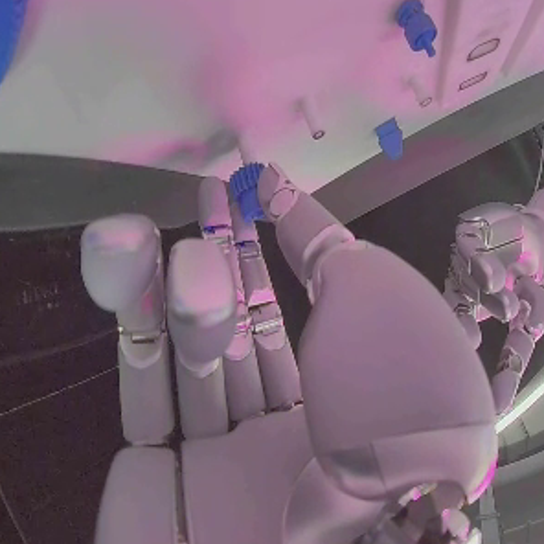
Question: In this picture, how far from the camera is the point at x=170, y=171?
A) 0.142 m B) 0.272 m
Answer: A

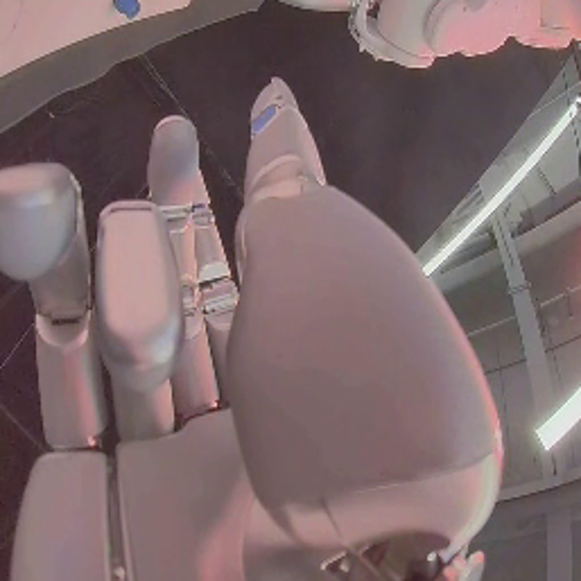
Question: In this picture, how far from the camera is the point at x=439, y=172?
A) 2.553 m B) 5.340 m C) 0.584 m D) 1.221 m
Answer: D

